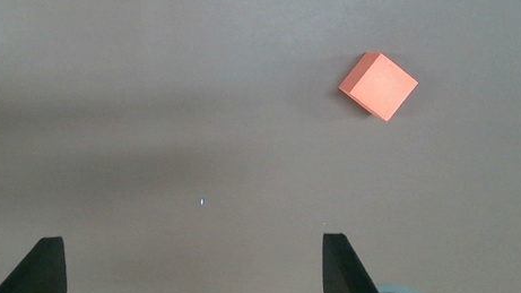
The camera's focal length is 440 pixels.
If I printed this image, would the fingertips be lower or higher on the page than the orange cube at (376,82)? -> Lower.
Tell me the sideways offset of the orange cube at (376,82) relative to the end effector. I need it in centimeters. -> Right by 20.0 cm.
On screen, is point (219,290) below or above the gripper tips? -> Below.
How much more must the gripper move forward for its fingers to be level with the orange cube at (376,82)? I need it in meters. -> Around 0.367 m.
